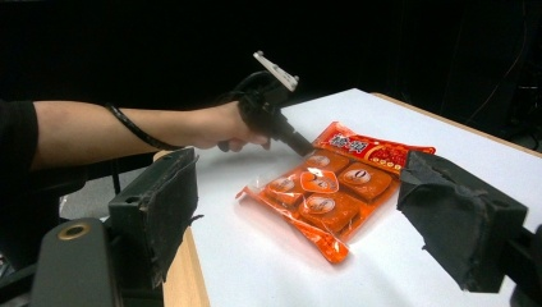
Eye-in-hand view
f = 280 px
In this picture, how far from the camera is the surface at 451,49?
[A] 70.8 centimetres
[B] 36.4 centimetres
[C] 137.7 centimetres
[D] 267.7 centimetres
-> [C]
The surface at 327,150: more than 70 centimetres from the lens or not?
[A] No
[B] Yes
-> [A]
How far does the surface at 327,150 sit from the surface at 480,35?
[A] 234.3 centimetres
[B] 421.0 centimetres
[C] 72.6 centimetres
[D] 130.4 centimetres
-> [D]
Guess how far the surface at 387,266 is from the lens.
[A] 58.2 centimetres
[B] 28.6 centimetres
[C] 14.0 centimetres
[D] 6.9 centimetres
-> [B]
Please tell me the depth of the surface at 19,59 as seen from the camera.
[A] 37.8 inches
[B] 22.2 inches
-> [A]
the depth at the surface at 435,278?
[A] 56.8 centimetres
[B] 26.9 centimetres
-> [B]
